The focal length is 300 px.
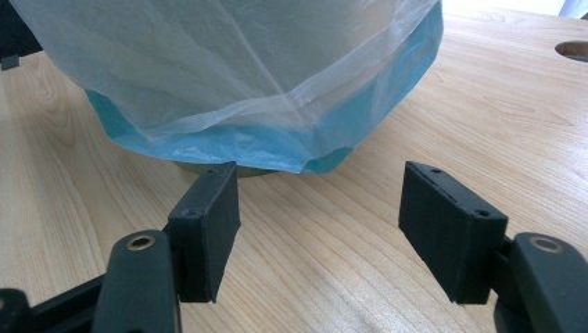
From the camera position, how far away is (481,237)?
70 mm

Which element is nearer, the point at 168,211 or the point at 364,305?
the point at 364,305

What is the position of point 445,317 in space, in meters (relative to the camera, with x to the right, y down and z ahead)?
(0.069, 0.068, 0.135)

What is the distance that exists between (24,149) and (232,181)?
0.905 feet

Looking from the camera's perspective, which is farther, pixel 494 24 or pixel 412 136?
pixel 494 24

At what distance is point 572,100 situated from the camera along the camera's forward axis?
23.7cm

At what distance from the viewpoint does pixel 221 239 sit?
8.2 centimetres

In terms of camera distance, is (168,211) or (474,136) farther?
(474,136)

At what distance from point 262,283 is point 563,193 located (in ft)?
0.59

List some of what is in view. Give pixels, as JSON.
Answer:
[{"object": "blue bin wall", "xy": [347, 117]}]

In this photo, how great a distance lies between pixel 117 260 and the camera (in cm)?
6.1

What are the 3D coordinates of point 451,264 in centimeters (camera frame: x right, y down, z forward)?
(4.0, 2.5, 7.6)

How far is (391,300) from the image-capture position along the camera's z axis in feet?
0.47

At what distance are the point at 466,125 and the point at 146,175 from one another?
24.4 centimetres

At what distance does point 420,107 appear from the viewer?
9.85 inches

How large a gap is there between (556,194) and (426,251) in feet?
0.48

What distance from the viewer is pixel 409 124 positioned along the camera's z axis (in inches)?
9.28

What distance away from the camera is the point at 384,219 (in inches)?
6.91
